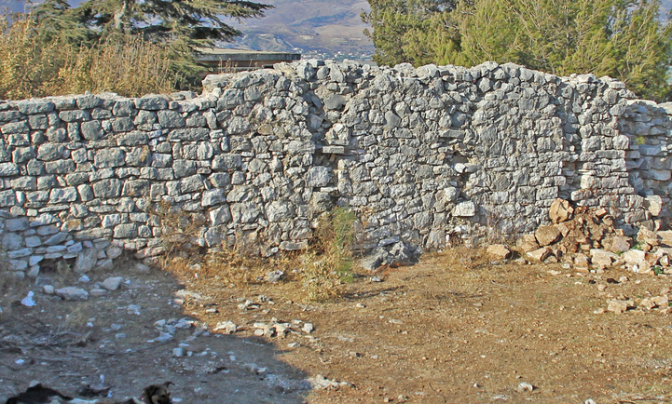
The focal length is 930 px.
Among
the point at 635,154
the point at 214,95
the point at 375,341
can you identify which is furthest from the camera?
the point at 635,154

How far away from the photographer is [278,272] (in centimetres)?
1076

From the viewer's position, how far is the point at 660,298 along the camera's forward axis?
10.0m

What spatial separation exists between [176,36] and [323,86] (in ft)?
31.0

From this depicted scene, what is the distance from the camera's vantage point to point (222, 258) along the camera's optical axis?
10.8 meters

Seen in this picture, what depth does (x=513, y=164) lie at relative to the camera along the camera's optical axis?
1229cm

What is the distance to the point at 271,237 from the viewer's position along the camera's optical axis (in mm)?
11083

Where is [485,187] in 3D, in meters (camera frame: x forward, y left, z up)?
(12.18, -1.99, 0.19)

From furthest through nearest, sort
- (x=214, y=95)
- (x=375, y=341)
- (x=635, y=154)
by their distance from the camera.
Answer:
(x=635, y=154)
(x=214, y=95)
(x=375, y=341)

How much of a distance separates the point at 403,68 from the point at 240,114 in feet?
7.62

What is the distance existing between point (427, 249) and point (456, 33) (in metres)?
14.6

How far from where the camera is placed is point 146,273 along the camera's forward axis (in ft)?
34.3

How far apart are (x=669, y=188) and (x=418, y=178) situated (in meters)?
4.34

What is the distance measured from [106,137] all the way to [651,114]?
25.3 ft

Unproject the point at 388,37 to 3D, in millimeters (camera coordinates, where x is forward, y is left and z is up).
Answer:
(26986, -1554, 4771)

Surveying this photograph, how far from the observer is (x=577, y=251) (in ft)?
39.9

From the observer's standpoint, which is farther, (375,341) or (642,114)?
(642,114)

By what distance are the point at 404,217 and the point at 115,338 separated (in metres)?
4.28

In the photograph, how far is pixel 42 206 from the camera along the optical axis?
1007cm

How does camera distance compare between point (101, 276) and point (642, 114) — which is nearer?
point (101, 276)

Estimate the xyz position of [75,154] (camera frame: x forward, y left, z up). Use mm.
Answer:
(10184, 2736, 498)

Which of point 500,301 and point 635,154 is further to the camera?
point 635,154

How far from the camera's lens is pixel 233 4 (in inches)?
892
